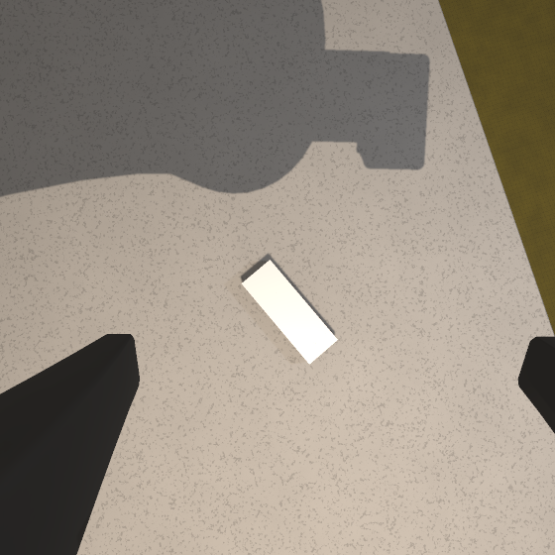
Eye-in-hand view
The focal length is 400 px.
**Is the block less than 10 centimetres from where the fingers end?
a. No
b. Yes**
a

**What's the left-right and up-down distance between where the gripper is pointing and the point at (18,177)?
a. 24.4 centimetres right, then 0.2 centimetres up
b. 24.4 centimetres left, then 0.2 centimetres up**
b

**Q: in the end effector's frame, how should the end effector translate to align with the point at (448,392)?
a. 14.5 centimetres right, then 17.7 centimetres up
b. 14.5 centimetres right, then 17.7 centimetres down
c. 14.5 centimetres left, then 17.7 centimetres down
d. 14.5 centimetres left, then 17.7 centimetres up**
b

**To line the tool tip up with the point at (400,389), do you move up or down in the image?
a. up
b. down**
b

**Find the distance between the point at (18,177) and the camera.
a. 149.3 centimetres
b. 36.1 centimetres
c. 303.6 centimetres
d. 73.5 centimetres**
b

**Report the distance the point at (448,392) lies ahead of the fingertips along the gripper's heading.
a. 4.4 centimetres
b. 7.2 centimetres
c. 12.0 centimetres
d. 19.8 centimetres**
d

